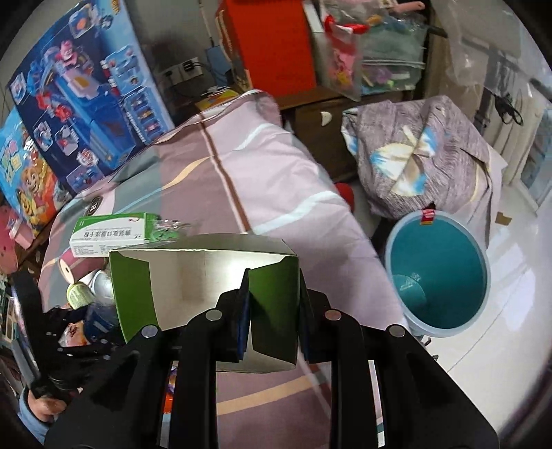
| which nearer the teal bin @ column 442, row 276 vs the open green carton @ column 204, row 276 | The open green carton. |
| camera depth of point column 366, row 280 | 21 cm. |
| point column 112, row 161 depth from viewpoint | 44 cm. |
